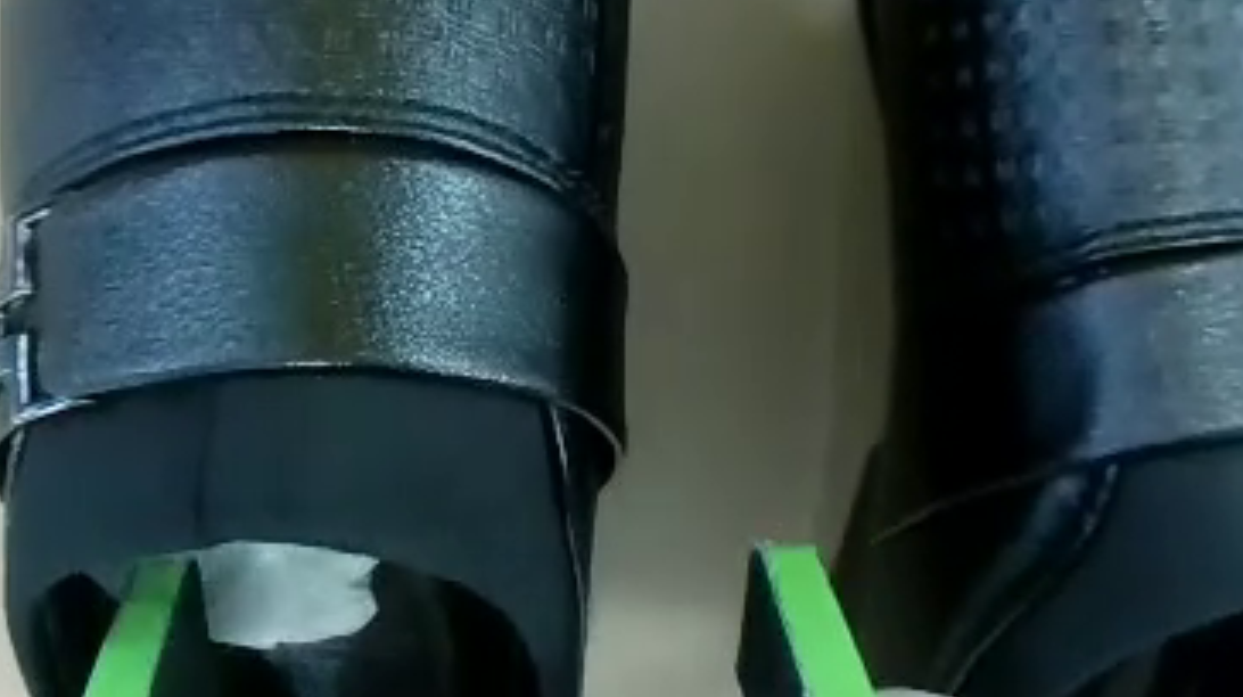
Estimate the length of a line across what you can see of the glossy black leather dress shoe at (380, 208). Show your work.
Actual span ≈ 6.9 cm
Endpoints: (4, 202), (612, 213)
Apparent span = √((612 - 4)² + (213 - 202)²) = 608 px
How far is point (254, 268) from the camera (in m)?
0.113
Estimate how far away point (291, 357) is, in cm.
11.1
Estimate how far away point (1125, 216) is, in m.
0.130
